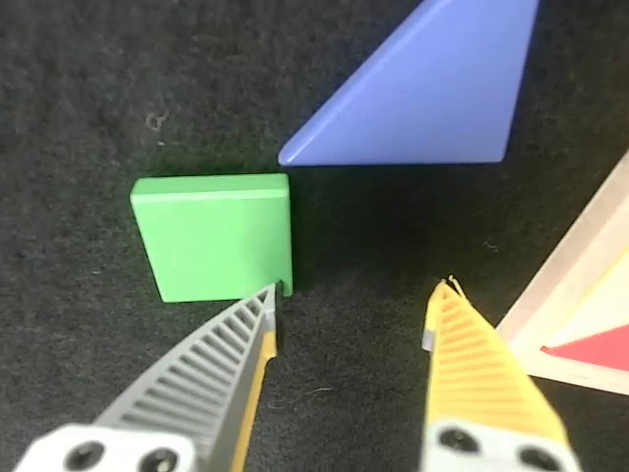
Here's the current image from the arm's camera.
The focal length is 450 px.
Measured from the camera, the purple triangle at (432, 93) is 0.088 metres away.
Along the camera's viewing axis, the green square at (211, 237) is 0.108 metres out.
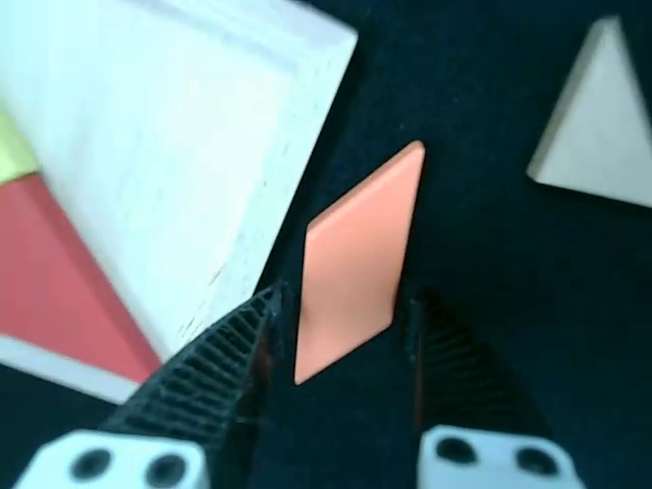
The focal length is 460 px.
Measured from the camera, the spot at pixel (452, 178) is 0.121 metres away.
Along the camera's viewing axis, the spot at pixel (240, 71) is 0.111 metres out.
